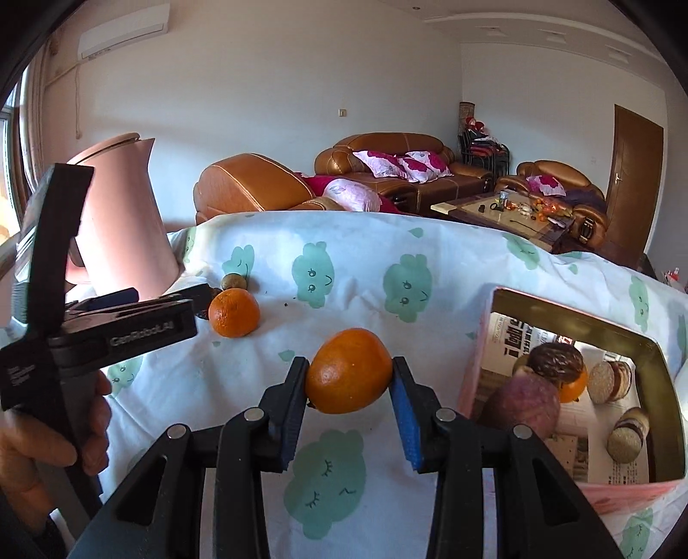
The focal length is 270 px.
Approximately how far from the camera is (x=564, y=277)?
18.7 cm

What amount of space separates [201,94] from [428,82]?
2995 mm

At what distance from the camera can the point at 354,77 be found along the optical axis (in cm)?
211.7

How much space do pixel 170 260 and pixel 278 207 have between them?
30.51 inches

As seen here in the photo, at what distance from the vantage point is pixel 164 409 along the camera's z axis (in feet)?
0.50

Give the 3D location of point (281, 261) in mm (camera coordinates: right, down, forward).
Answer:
(-68, -36, 267)

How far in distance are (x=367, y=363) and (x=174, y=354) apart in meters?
0.19

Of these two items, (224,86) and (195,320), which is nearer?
(195,320)

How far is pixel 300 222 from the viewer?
0.905 feet

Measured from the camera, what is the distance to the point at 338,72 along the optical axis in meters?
1.99

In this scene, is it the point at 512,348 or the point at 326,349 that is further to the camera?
the point at 512,348

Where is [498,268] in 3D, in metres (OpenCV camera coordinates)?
(0.136, -0.025, 0.208)

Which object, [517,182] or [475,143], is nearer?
[517,182]

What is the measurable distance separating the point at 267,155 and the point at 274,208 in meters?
1.46

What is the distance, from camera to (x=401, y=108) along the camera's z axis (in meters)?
2.65

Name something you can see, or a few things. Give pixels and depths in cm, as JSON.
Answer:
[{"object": "open pink tin box", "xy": [486, 327], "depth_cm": 15.1}, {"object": "dark fruit", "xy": [555, 357], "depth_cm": 11.4}]

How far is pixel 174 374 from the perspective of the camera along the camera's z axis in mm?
179

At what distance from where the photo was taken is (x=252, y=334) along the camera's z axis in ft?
0.73
